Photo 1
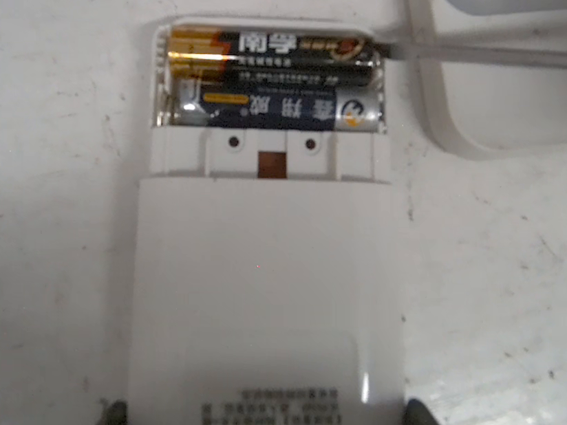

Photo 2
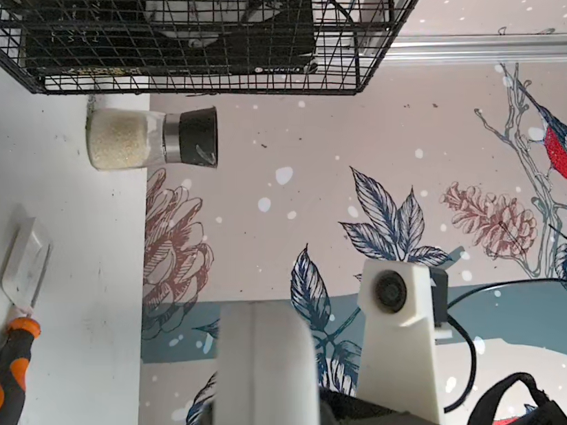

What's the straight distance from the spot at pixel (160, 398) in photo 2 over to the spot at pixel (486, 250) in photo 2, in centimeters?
about 59.0 cm
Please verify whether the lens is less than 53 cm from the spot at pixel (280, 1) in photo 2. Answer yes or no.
yes
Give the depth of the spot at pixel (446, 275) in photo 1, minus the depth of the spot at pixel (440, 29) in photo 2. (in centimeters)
-73.8 cm
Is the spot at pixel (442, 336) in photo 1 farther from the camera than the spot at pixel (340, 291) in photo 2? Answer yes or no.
no
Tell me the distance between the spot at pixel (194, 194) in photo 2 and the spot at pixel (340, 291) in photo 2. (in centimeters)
about 29.6 cm
